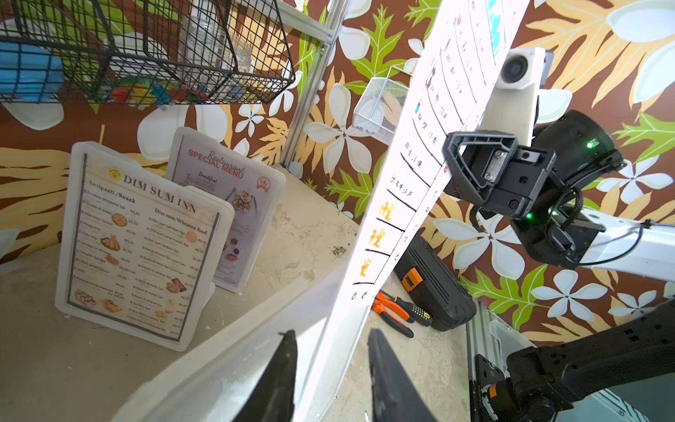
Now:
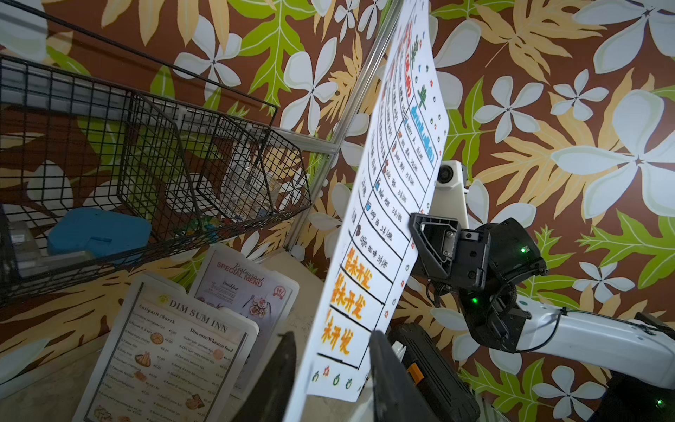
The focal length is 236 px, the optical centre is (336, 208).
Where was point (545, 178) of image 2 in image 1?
[592, 52]
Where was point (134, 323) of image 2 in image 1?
[89, 203]
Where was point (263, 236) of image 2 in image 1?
[254, 146]
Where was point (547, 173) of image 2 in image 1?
[596, 44]
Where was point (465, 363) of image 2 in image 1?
[466, 271]
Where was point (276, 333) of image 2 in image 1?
[264, 229]
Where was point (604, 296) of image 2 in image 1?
[631, 196]
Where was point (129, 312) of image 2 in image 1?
[80, 190]
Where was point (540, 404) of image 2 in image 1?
[536, 305]
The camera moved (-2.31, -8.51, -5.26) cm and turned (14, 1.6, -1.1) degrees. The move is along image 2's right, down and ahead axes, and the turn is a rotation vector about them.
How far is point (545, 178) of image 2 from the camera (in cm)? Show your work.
In image 1: (592, 52)
Lens distortion: small, but non-square pixels can throw off triangulation
Estimated depth ≈ 58.3 cm
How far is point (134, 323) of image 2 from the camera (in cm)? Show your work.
In image 1: (89, 203)
Lens distortion: small, but non-square pixels can throw off triangulation
Estimated depth ≈ 29.8 cm
